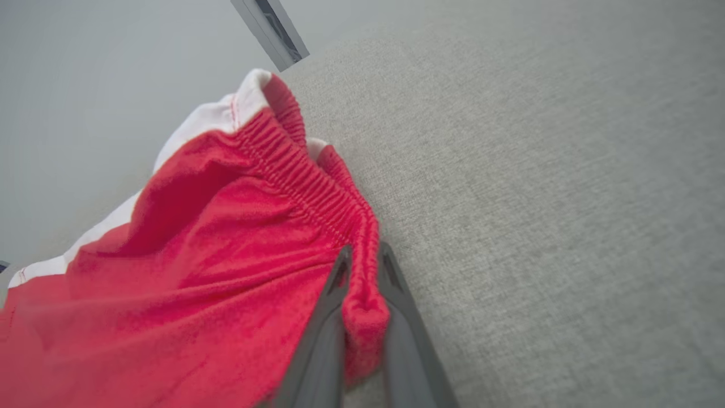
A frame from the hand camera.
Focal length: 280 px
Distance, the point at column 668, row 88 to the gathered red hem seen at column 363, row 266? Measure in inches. 4.9 in.
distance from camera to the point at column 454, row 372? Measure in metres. 0.078 m.
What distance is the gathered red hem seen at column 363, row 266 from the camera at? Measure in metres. 0.086 m.
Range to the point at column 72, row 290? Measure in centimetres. 16.2 cm.
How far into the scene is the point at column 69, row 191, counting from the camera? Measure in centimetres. 64.5 cm.
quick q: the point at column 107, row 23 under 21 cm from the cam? Nope.
